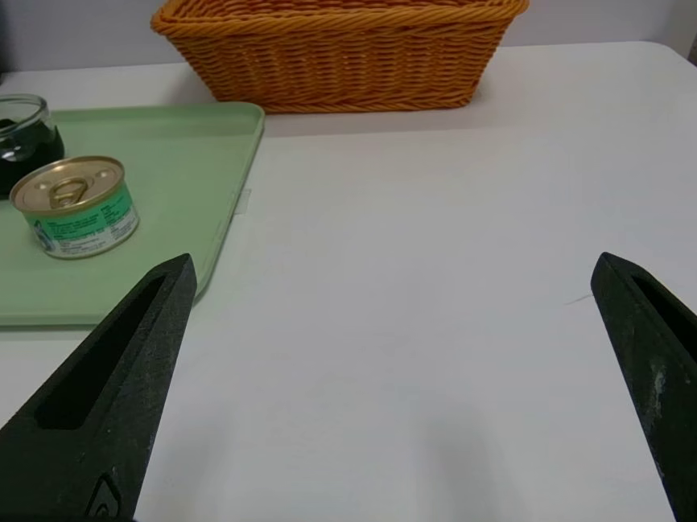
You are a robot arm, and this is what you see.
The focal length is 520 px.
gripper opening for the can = 5.8 centimetres.
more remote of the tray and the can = The tray.
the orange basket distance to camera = 40.9 centimetres.
